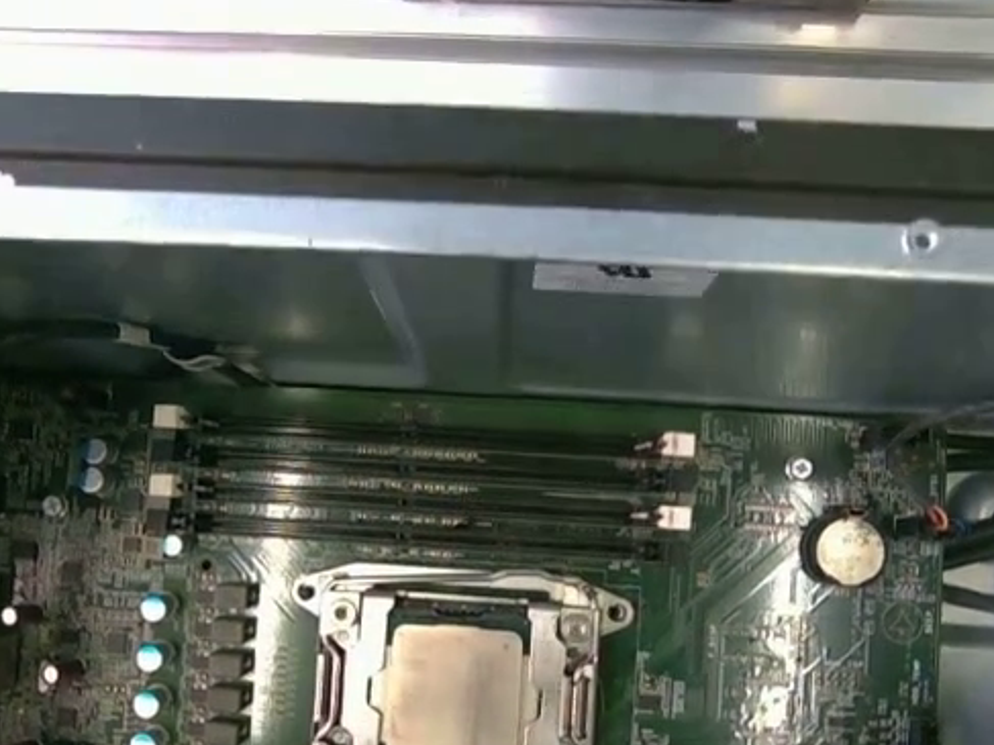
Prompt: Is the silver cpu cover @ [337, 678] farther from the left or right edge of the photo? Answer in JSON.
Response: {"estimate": "right"}

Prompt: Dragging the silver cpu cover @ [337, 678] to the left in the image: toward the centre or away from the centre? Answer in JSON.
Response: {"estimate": "away from the centre"}

